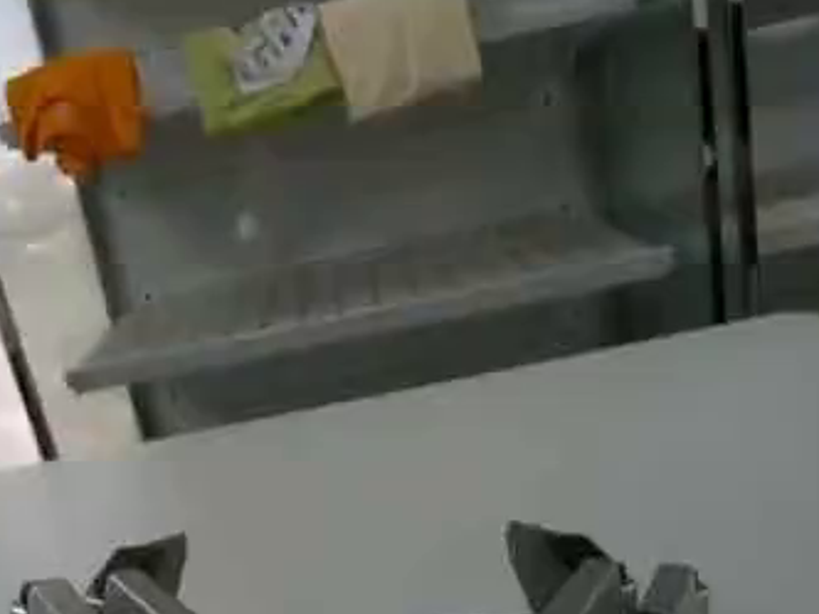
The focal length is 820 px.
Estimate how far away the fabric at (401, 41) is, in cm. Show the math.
True size ≈ 18.5 cm
Opposite edges: (336, 63), (469, 19)
Apparent size = sqrt((469 - 336)^2 + (63 - 19)^2) = 140 px
Depth = focal length * true size / apparent size = 820 * 18.5 / 140 = 108.4 cm
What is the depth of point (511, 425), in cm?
55.3
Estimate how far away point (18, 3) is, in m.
1.60
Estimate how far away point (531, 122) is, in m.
1.46
